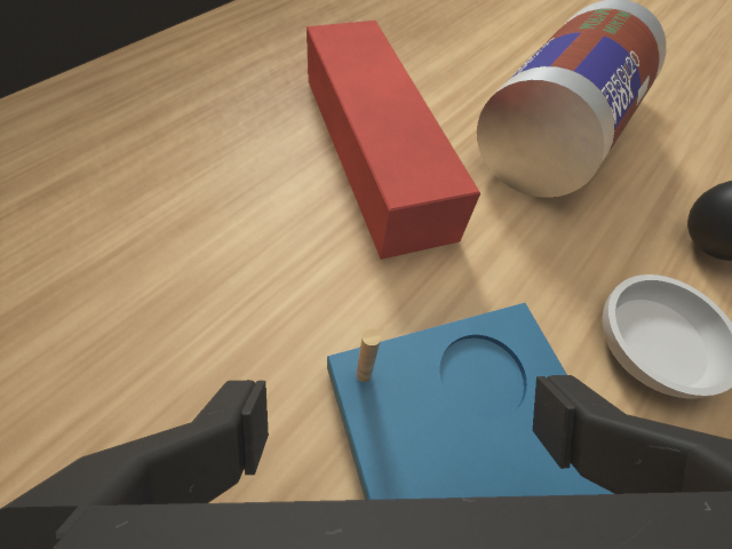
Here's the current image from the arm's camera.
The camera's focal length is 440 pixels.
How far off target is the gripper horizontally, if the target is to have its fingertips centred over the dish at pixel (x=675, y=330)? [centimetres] 14.5
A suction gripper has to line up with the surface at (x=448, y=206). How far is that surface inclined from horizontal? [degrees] 90
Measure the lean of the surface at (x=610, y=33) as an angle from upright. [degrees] 89
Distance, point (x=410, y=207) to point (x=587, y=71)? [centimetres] 11.3
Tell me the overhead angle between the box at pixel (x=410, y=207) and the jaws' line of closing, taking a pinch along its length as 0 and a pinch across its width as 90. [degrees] 73
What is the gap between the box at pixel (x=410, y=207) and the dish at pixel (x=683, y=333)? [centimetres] 7.4
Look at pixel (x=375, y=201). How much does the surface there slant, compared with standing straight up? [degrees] 0
